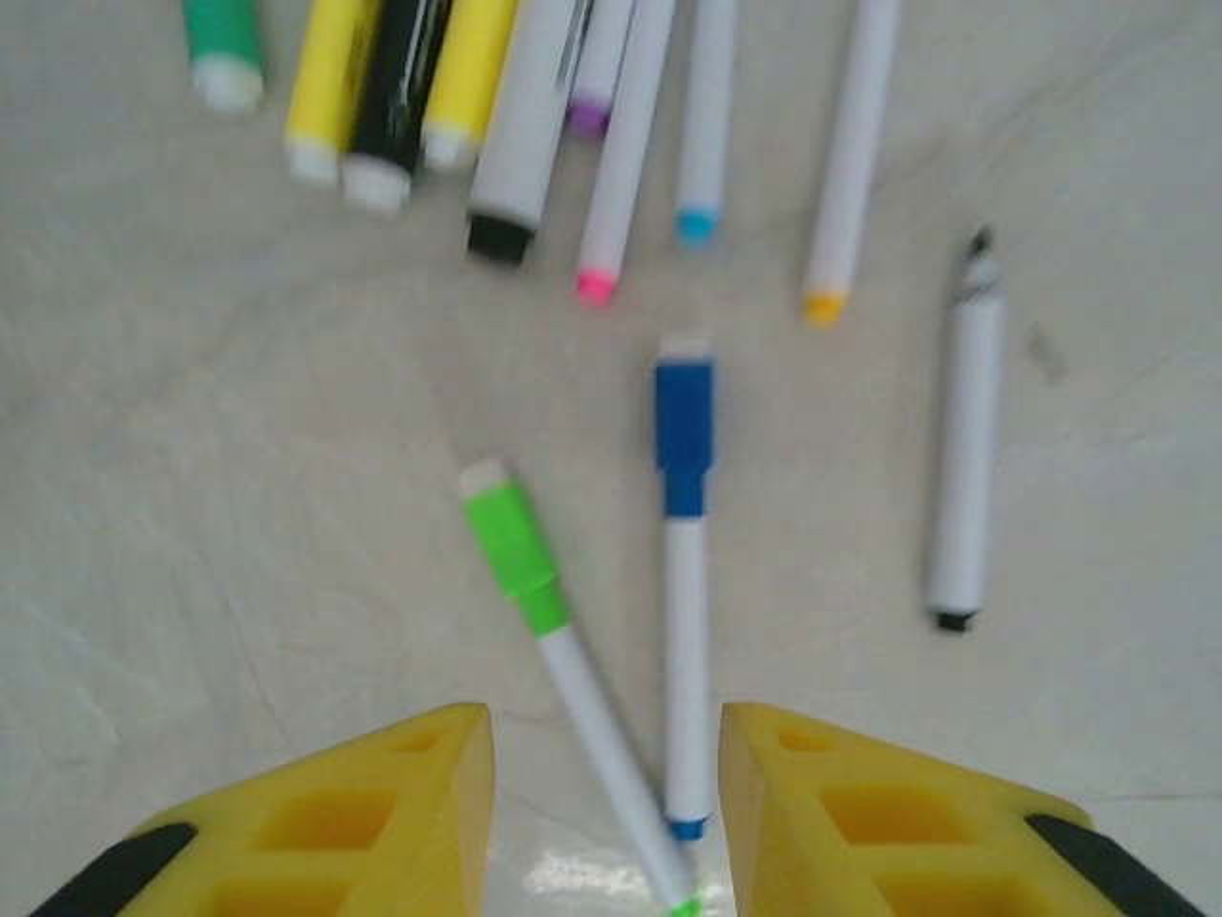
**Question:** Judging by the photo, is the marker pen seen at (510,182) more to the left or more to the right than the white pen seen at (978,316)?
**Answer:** left

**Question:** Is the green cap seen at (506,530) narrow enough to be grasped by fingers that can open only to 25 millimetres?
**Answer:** yes

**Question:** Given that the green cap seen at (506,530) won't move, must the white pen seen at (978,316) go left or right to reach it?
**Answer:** left

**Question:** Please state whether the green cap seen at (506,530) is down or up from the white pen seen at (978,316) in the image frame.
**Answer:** down

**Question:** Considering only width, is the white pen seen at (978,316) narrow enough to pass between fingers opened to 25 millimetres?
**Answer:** yes

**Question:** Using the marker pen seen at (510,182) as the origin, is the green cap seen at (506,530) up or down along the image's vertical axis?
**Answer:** down

